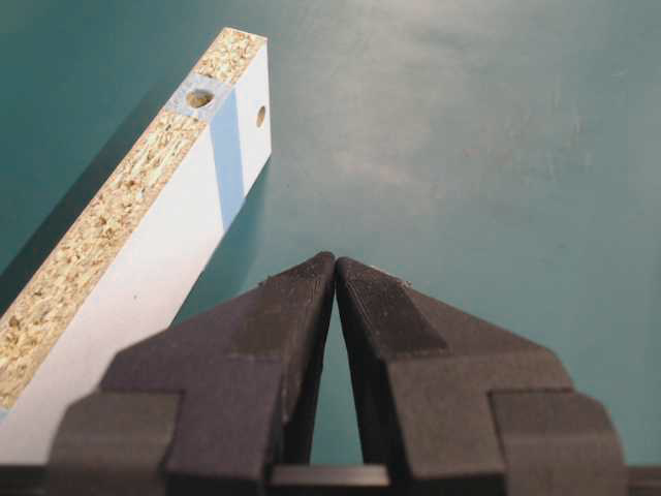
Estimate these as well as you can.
Query: Which one is more distant from the lens: the spot at pixel (419,101) or the board at (166,238)?
Result: the spot at pixel (419,101)
Query: Depth of the spot at pixel (191,120) from the viewer? Report lengths in mm.
Result: about 191 mm
Query: Range to the spot at pixel (30,202)? Report lengths in mm.
Result: about 238 mm
Query: Is the distance from the camera to the spot at pixel (455,400) smaller than the distance from the camera to the spot at pixel (177,254)?
Result: yes
Query: How far back from the lens is the spot at pixel (647,406)? Report lengths in mm.
Result: about 199 mm
